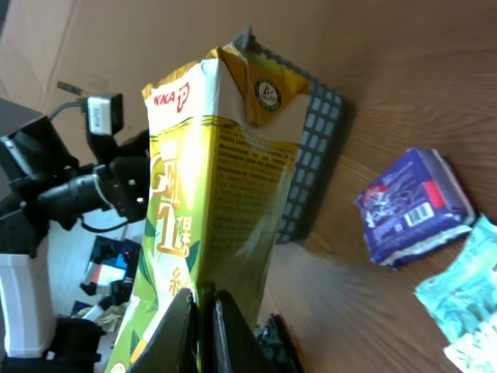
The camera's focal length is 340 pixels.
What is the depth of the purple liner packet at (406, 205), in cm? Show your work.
Real size ≈ 12.0 cm
Endpoints: (388, 170), (431, 251)
Size in pixels = sqrt((431 - 388)^2 + (251 - 170)^2) = 92 px
Distance from the camera = focal length * real size / size in pixels = 340 * 12.0 / 92 = 44.3 cm
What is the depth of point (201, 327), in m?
0.088
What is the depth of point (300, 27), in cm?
96.8
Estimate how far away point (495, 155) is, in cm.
39.8
